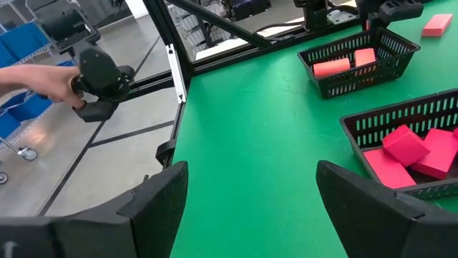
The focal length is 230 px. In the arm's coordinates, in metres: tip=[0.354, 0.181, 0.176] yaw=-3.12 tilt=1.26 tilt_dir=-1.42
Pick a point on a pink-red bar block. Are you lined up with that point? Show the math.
Pink-red bar block: at (433, 165)
Going straight down, the gripper lands: below the picture
Offset right in the picture ≈ 0.148 m
Offset up in the picture ≈ 0.087 m
Picture right, in the arm's axes = (cos(yaw), sin(yaw)) = (cos(-3.12), sin(-3.12)) = (-1.000, -0.022)
Picture up, in the arm's axes = (-sin(yaw), cos(yaw)) = (0.022, -1.000)
Move = offset right × picture right + offset up × picture up = 0.148 × (-1.000, -0.022) + 0.087 × (0.022, -1.000) = (-0.146, -0.090) m
Goal = tip + move = (0.354, 0.181) + (-0.146, -0.090) = (0.208, 0.091) m
Distance to move = √((-0.146)² + (-0.090)²) = 0.172 m
Lined up (within 0.02 m)? 0.172 ≥ 0.02, so no
